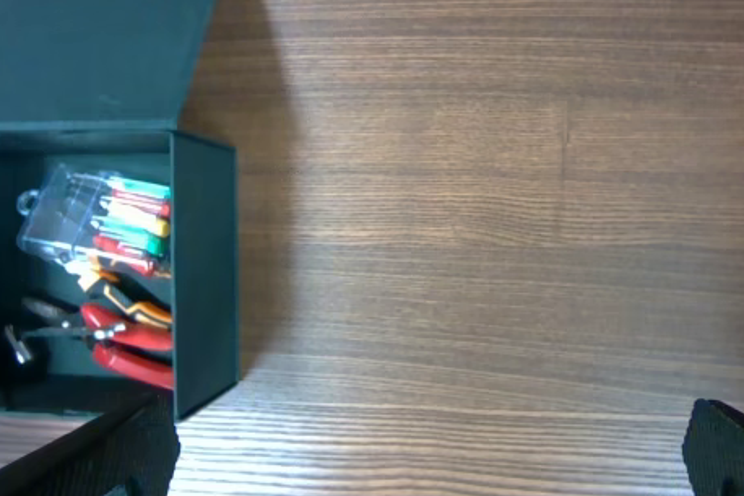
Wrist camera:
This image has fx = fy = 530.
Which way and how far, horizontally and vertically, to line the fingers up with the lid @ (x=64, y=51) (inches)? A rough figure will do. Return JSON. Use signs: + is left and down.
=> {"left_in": 10, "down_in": -1}
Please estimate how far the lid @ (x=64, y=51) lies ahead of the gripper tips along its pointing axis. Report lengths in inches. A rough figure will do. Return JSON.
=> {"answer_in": 11}
